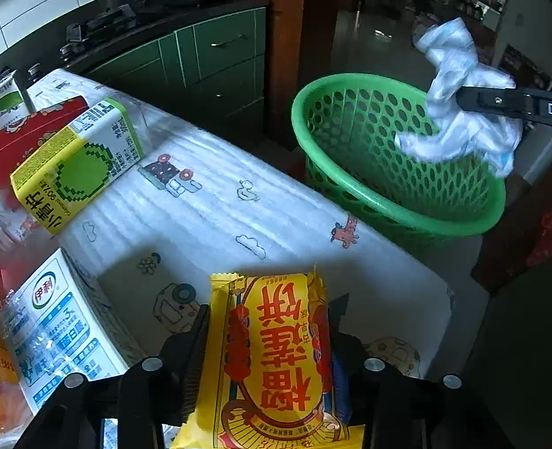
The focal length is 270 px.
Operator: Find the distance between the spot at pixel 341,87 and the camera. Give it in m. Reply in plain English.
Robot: Relative to the camera, the spot at pixel 341,87 sits at a depth of 0.335 m.
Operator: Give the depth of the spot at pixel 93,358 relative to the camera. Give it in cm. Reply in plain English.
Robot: From the lens, the spot at pixel 93,358 is about 8.3 cm away.
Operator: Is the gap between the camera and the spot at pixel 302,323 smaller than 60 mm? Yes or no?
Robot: no
